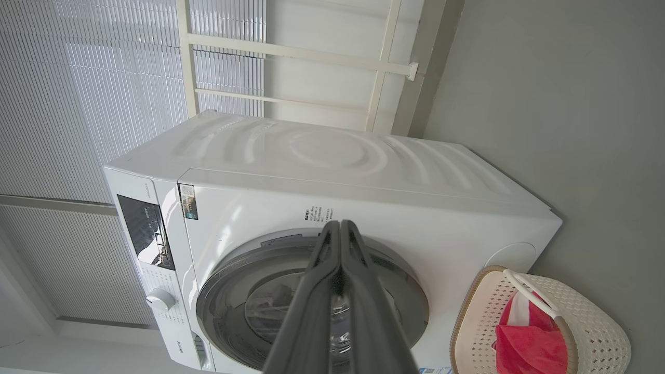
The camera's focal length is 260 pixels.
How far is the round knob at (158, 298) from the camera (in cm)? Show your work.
Actual span ≈ 5.2 cm
Opposite edges: (151, 291), (169, 309)
Span in pixels = √((169 - 151)² + (309 - 291)²) = 25 px
Distance from the camera = focal length × actual span / span in pixels = 260 × 5.2 / 25 = 54.1 cm
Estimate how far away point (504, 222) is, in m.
0.444
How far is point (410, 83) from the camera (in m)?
1.177
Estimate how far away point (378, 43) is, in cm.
119.4
